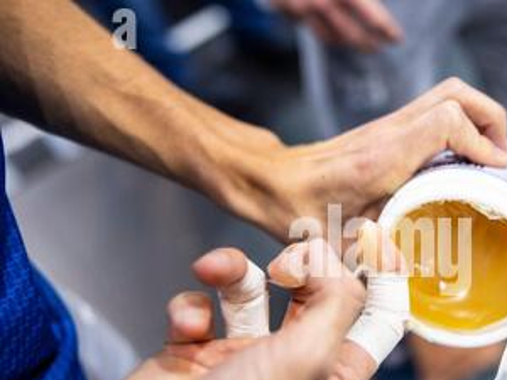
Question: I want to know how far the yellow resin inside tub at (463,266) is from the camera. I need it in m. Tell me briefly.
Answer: That's 0.505 m.

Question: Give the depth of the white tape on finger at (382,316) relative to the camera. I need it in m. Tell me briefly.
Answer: 0.457 m, roughly.

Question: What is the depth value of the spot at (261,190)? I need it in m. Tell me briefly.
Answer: Somewhere near 0.525 m.

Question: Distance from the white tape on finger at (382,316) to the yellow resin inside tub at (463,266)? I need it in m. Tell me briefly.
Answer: Roughly 0.064 m.

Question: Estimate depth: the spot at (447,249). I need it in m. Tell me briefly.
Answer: Around 0.502 m.

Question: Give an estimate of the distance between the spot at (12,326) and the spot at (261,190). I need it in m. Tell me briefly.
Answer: My estimate is 0.132 m.

